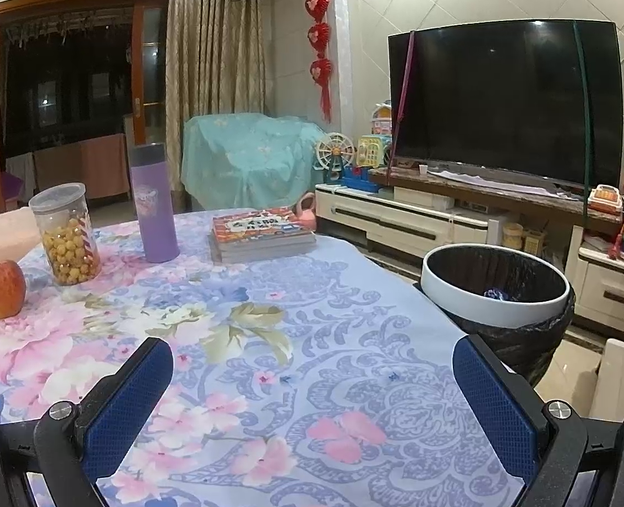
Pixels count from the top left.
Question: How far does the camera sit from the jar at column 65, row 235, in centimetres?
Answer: 41.6 centimetres, roughly.

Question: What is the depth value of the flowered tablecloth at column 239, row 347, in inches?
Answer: The flowered tablecloth at column 239, row 347 sits about 12.2 inches away.

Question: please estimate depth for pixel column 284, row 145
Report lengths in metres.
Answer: Pixel column 284, row 145 sits about 2.087 metres away.

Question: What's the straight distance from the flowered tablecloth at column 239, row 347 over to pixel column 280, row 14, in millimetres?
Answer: About 3068 millimetres.

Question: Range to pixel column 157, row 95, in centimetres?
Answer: That's 239.4 centimetres.

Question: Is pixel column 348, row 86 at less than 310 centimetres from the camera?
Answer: yes

